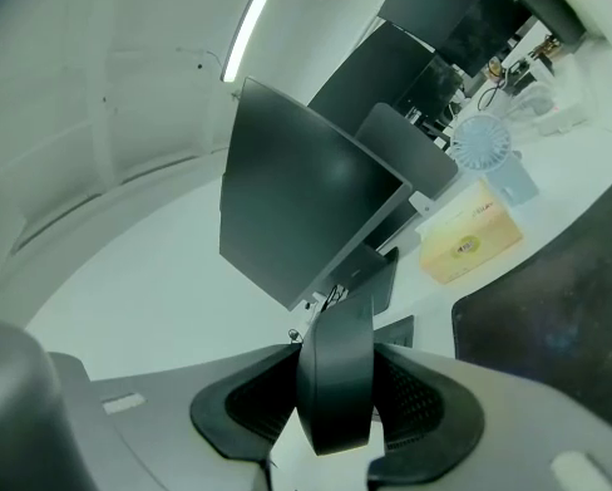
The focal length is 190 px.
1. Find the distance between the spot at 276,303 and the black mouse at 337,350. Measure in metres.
1.751 m.
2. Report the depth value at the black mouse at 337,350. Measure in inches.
3.2 in.
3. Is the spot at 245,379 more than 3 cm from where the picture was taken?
Yes.
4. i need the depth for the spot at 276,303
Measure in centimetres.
173.5 cm.
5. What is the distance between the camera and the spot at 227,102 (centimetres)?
261.0 cm.
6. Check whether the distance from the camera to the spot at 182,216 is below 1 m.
No.
